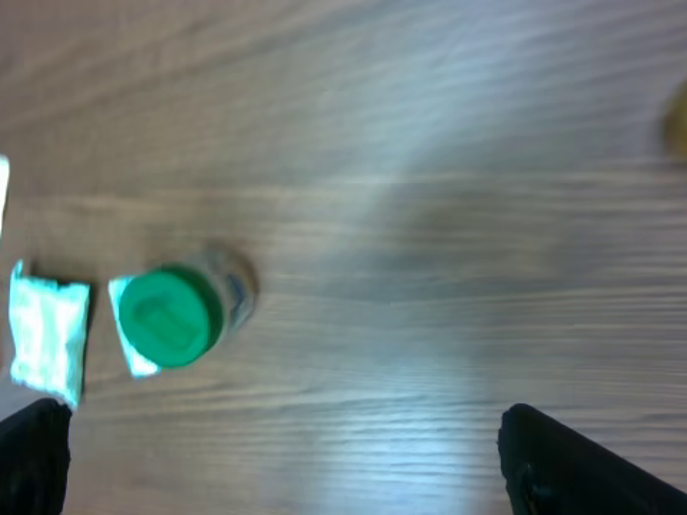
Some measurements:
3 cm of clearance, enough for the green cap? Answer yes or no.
no
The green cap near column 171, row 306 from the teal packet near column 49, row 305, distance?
16.9 cm
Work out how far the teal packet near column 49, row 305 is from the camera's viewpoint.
39.5 cm
